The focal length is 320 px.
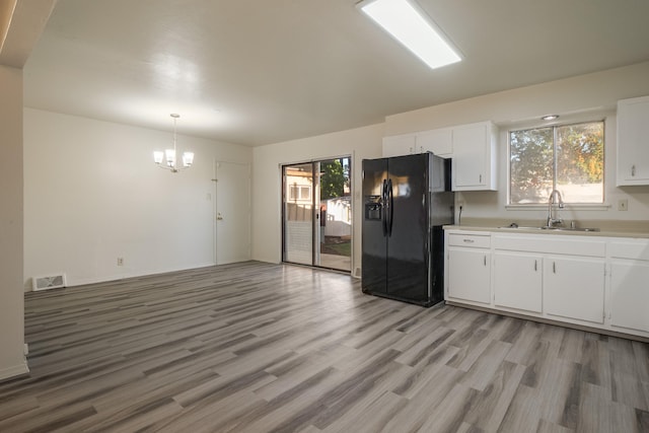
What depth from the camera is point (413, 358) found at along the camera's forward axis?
2.45 meters

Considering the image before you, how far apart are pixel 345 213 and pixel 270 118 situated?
83.0 inches

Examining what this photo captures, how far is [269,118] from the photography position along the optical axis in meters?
4.82

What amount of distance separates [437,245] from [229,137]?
172 inches

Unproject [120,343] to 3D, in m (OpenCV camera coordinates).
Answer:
(-1.74, 1.08, 2.73)

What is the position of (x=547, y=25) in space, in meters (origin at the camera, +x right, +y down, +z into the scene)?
(1.65, -1.41, 2.38)

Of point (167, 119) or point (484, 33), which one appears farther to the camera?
point (167, 119)

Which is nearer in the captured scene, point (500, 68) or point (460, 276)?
point (500, 68)

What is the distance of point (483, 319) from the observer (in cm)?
332

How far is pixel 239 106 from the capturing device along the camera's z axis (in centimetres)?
428

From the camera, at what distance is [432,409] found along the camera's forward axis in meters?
1.84

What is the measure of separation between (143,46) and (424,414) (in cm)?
338

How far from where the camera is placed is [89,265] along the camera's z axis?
486 cm

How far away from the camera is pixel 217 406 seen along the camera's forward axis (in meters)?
1.86

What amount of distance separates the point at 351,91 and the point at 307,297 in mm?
2573

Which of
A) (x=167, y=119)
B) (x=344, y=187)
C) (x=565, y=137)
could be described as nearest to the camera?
(x=565, y=137)

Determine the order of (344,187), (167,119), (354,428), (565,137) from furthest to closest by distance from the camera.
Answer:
(344,187), (167,119), (565,137), (354,428)

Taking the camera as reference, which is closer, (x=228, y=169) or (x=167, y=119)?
(x=167, y=119)

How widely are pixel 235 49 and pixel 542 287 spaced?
11.9 ft

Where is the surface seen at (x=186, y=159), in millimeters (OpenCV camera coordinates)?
(-2028, -832, 4703)

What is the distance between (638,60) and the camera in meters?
2.91

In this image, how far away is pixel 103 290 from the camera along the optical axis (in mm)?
4441

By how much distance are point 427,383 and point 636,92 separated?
3.28 m
